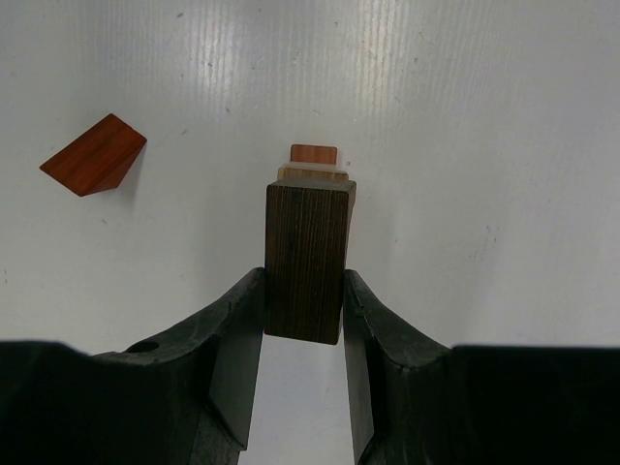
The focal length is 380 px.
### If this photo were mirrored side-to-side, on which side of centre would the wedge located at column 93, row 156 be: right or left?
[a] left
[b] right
b

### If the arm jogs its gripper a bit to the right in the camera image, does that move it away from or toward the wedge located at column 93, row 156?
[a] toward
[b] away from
b

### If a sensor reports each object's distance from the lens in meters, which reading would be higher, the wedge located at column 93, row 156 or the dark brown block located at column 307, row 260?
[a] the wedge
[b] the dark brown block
a

